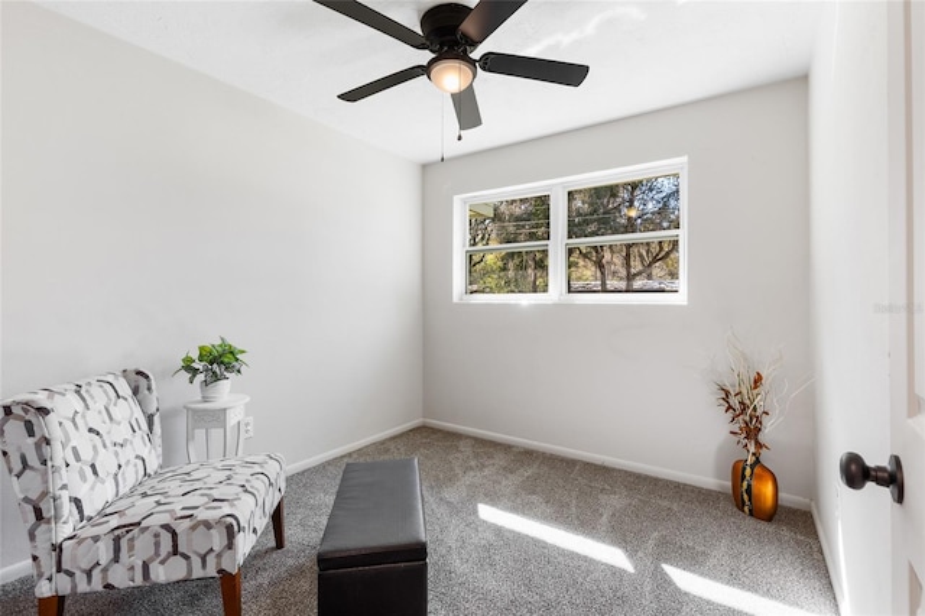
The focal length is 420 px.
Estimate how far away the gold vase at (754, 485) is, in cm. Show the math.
Edge pixels: (756, 457), (756, 519)
Actual size ≈ 34.3 cm
Apparent size = 519 - 457 = 62 px
Distance = focal length · actual size / apparent size = 420 · 34.3 / 62 = 232.4 cm
